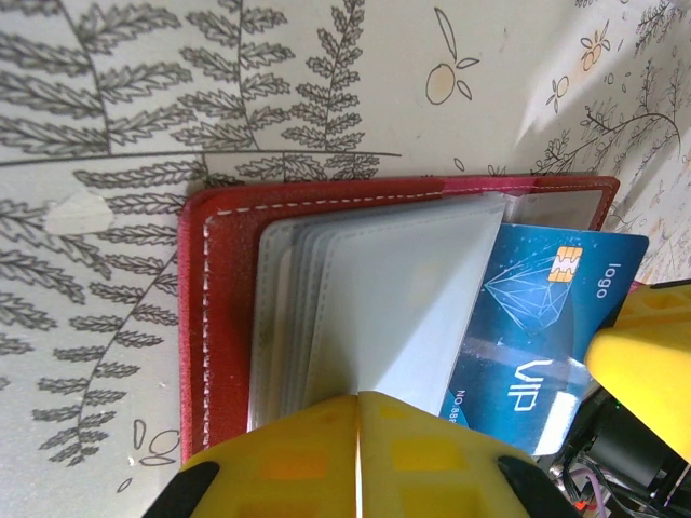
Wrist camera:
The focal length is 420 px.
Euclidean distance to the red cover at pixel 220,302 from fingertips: 4.4 centimetres
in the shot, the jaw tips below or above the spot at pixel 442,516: above
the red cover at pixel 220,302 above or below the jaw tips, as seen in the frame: above
